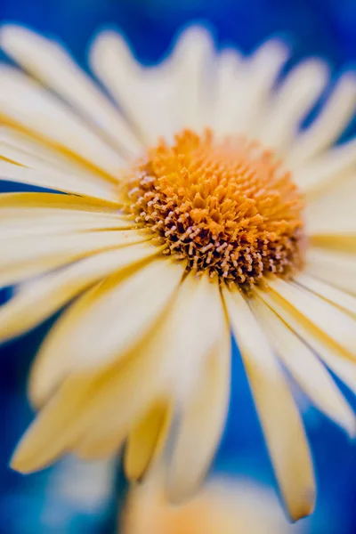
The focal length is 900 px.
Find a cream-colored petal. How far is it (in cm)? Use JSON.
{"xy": [274, 410], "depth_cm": 6.8}
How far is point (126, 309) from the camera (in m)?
0.068
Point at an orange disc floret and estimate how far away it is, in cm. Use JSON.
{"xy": [221, 206], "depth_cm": 8.0}
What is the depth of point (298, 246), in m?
0.088
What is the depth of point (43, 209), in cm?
7.4
